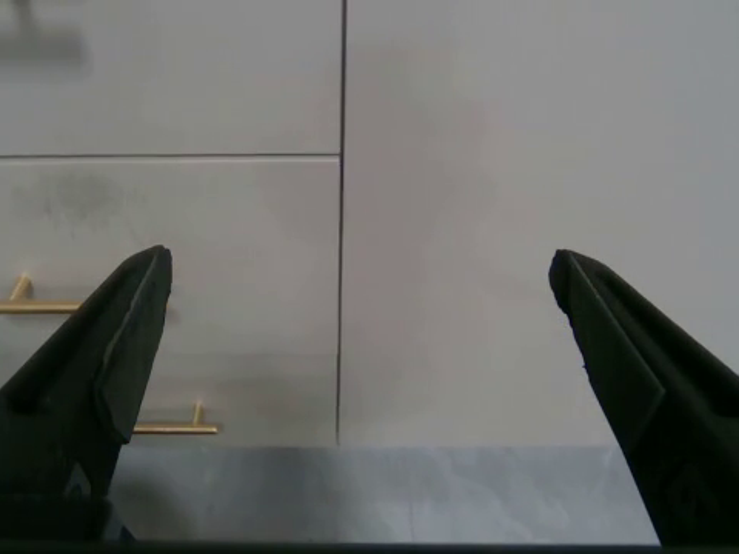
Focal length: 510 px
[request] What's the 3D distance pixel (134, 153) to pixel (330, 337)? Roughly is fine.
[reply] Just about 0.26 meters.
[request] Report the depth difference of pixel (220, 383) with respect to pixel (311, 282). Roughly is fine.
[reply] Pixel (220, 383) is 0.13 meters farther back.
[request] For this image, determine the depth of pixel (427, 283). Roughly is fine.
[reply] 0.45 meters from the camera.
